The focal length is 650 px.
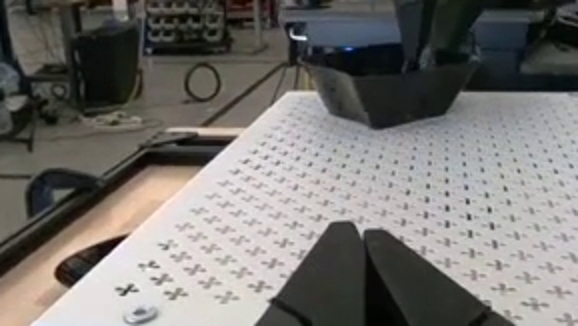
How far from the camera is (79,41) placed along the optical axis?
3.74 meters

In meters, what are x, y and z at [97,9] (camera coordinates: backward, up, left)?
(-4.429, 1.053, 1.309)

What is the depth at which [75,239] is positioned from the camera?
0.54 meters

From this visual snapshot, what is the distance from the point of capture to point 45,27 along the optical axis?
416.0cm

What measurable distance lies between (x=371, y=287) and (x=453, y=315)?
15mm

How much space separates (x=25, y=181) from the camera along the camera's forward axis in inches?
114.21

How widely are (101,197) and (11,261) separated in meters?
0.14

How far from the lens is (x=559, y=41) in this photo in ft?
3.62

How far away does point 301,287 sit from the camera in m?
0.08

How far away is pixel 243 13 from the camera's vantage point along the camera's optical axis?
4880mm

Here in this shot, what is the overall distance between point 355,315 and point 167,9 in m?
4.73

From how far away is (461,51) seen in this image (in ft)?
1.30

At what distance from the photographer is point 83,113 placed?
3728 mm

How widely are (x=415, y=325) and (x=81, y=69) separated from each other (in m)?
3.96

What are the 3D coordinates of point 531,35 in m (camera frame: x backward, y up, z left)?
(-1.045, 0.211, -0.399)

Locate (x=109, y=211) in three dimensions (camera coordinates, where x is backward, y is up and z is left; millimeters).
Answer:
(-591, -43, 162)
